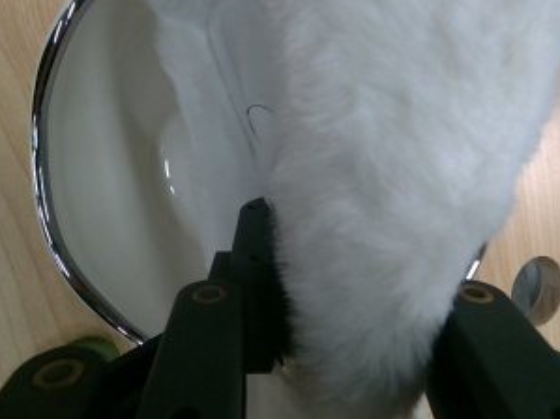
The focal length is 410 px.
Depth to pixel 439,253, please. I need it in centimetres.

7.3 centimetres

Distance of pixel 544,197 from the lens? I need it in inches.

10.4 inches

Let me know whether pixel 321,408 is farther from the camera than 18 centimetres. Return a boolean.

false

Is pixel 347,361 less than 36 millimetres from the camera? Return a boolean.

false

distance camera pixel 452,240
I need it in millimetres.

73 millimetres

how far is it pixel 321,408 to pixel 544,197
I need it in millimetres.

254 millimetres

